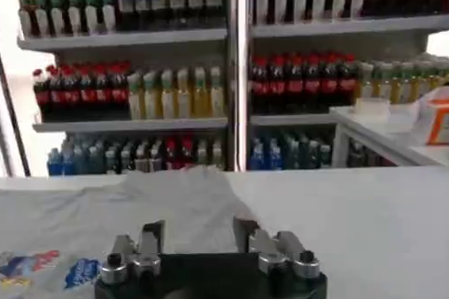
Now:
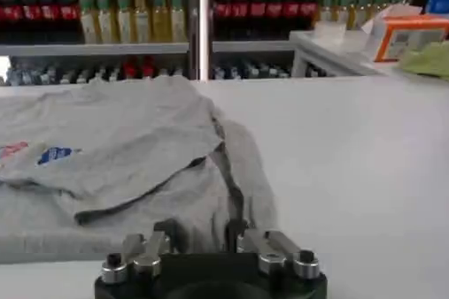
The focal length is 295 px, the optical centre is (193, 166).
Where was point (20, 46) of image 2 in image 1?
[76, 123]
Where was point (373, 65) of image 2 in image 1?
[424, 149]
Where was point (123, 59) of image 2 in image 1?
[165, 133]
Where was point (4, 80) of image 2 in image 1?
[59, 151]
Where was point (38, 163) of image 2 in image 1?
[65, 280]
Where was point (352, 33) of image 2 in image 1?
[398, 108]
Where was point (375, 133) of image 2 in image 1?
[436, 252]
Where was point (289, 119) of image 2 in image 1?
[330, 228]
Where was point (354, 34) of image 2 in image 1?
[400, 110]
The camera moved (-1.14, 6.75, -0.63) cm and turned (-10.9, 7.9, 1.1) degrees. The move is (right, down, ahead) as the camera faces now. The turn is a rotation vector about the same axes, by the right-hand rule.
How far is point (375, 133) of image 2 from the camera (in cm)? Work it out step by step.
Same point in image 1: (436, 252)
Lens distortion: small
With the camera's turn undone = (436, 252) rotated by (10.9, -7.9, -1.1) degrees = (369, 185)
Disparity in y = 185 − 133 = 52 px
Pixels from centre = 185 − 166 = 19 px
Depth = (focal length × move down − pixels from centre × move ahead) / disparity = (295 × 6.75 − 19 × (-0.63)) / 52 = (1991.25 − (-11.97)) / 52 = 2003.22 / 52 = 38.5 cm
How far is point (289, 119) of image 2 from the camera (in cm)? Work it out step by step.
Same point in image 1: (330, 228)
Lens distortion: small
With the camera's turn undone = (330, 228) rotated by (10.9, -7.9, -1.1) degrees = (282, 167)
Disparity in y = 167 − 119 = 48 px
Pixels from centre = 167 − 166 = 1 px
Depth = (focal length × move down − pixels from centre × move ahead) / disparity = (295 × 6.75 − 1 × (-0.63)) / 48 = (1991.25 − (-0.63)) / 48 = 1991.88 / 48 = 41.5 cm
